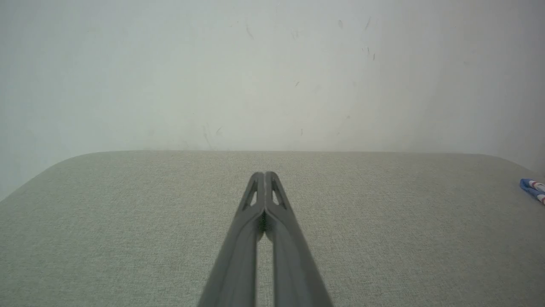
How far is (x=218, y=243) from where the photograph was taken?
0.750 ft

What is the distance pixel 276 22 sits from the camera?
1.505 ft

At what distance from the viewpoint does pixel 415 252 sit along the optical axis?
22.8 cm

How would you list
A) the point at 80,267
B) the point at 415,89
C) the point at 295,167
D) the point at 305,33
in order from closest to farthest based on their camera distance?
the point at 80,267 → the point at 295,167 → the point at 305,33 → the point at 415,89

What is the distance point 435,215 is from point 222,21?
1.727ft

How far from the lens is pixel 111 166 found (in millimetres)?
385

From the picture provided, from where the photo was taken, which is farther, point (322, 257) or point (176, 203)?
point (176, 203)

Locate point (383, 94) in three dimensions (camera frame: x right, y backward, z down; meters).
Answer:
(0.299, -0.551, -0.141)

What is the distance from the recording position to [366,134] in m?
0.60

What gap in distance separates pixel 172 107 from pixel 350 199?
1.567 feet

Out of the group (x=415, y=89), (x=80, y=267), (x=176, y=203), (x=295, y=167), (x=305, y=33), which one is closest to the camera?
(x=80, y=267)

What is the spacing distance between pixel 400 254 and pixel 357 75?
16.91 inches

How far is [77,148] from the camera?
589 mm

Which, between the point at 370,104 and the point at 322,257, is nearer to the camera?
the point at 322,257

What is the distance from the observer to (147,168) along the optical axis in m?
0.38

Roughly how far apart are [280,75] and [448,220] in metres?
0.43

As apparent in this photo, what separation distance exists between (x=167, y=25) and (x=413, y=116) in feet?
2.20

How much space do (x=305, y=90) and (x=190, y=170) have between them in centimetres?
34.1

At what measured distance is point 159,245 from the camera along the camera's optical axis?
22.5cm

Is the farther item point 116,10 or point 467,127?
point 467,127

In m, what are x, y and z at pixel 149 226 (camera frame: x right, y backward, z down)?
(-0.146, -0.249, 0.094)

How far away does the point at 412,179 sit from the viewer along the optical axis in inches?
14.09

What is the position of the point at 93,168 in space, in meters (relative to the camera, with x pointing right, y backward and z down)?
(-0.329, -0.380, 0.038)
